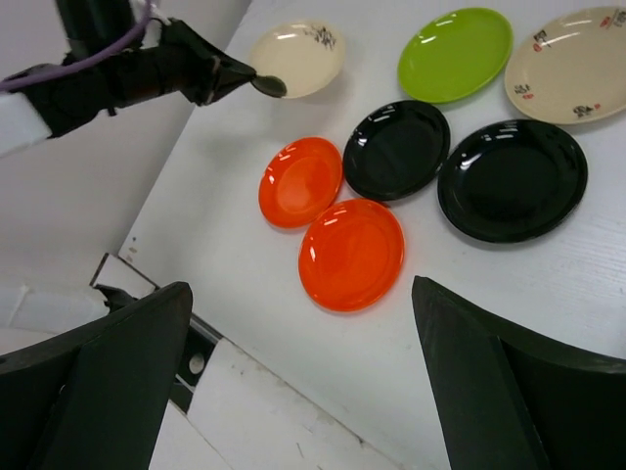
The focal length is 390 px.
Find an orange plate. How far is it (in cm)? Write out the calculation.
Position in the image: (353, 247)
Opposite edges: (310, 296), (392, 214)
Apparent span = sqrt((392 - 310)^2 + (296 - 214)^2) = 116 px
Actual span: about 14.9 cm
Distance from the camera = focal length * actual span / apparent span = 390 * 14.9 / 116 = 50.1 cm
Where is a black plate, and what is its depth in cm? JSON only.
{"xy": [514, 178], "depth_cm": 42.8}
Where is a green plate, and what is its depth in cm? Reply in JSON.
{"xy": [460, 53], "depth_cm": 51.6}
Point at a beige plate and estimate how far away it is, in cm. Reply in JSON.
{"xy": [565, 73], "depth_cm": 43.7}
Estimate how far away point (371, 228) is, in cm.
50.1
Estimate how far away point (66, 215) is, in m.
0.745
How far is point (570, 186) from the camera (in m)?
0.391
